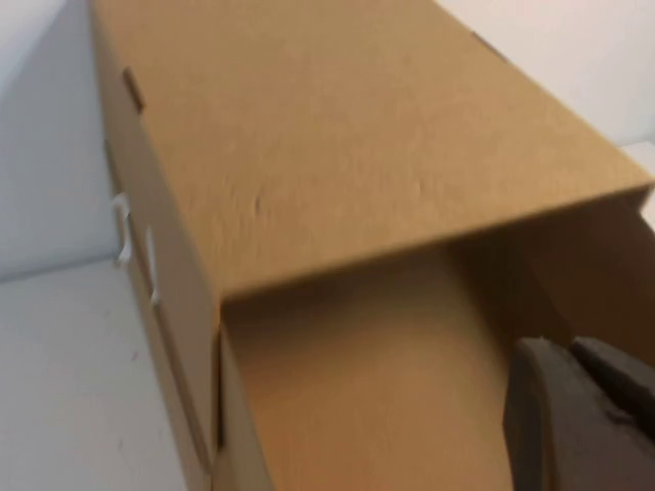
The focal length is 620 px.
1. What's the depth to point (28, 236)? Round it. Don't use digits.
fifty-five centimetres
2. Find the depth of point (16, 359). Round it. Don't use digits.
fifty-four centimetres
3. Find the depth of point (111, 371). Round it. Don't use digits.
fifty-four centimetres
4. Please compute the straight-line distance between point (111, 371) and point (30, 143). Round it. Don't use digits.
twenty centimetres
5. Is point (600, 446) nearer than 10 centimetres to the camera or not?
yes
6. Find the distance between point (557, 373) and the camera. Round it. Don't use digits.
ten centimetres
